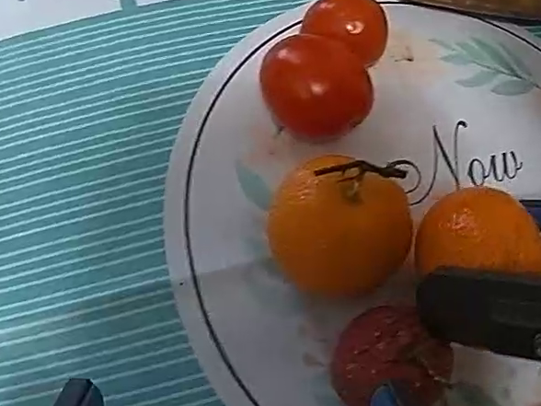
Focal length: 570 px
After turning the picture upside down, would the brown round fruit at (x=383, y=346) end up nearer the top edge than the orange at (x=337, y=229)? Return JSON.
=> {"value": "yes"}
Sweeping sideways from the photo's centre, which direction gets you to the edge without ever passing the white plate at (x=475, y=100), left or right? Return JSON.
=> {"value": "left"}
Relative to the brown round fruit at (x=383, y=346), is steering to the left a move toward or away from it? Return JSON.
=> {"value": "away from"}
After rotating the image 180 degrees, would the orange at (x=337, y=229) be shown lower than the brown round fruit at (x=383, y=346)? Return JSON.
=> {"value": "yes"}
